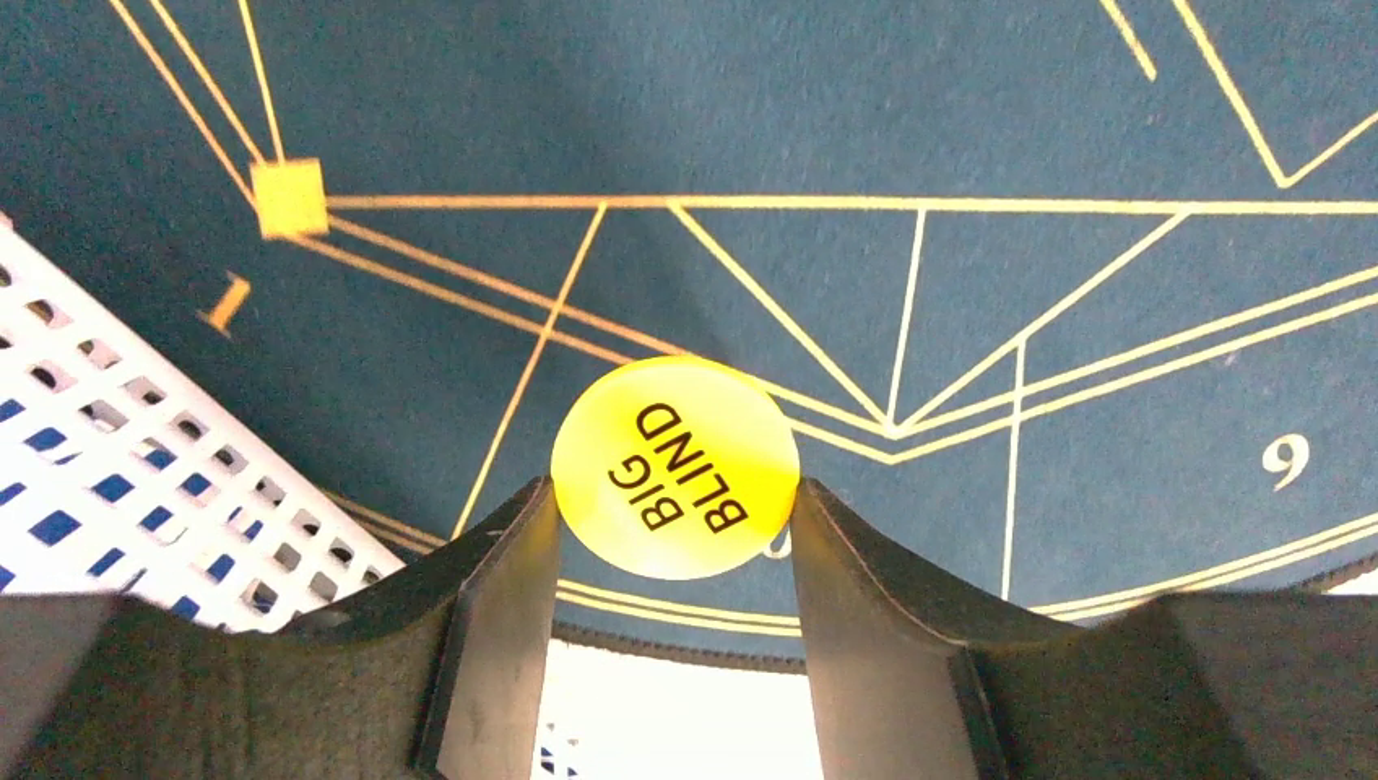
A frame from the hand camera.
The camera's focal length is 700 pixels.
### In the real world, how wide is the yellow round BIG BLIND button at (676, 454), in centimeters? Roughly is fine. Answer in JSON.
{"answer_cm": 5}

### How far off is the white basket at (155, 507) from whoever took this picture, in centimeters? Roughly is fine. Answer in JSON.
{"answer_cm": 13}

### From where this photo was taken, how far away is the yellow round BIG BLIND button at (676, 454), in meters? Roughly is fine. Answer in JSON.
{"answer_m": 0.13}

